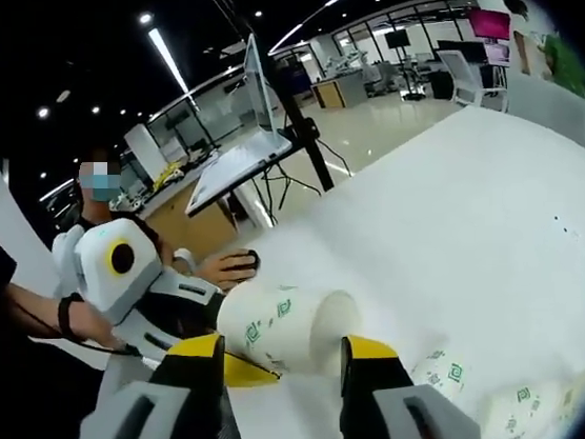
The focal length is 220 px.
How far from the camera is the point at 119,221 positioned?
0.420 feet

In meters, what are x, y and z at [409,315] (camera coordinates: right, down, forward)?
(0.150, 0.119, 0.233)

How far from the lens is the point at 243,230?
6.564 feet

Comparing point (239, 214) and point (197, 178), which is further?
point (239, 214)

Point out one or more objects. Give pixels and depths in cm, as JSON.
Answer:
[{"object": "cup", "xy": [285, 326], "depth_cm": 11.6}]

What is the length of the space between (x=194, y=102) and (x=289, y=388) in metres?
5.810

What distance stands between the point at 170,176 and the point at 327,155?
6.005 feet

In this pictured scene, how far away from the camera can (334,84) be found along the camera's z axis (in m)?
3.827

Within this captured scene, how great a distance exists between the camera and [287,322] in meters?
0.117

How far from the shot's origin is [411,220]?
0.353 metres

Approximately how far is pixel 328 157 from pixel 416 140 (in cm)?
210.9

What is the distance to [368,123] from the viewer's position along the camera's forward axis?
9.796ft

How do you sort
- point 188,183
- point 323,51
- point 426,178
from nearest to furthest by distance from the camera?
point 426,178 → point 188,183 → point 323,51

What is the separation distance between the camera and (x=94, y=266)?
101mm

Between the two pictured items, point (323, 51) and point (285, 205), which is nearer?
point (285, 205)

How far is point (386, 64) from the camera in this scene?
3.799 m

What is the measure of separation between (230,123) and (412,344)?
5.743 meters

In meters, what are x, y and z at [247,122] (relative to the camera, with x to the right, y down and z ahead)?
(-1.105, -2.469, 5.149)
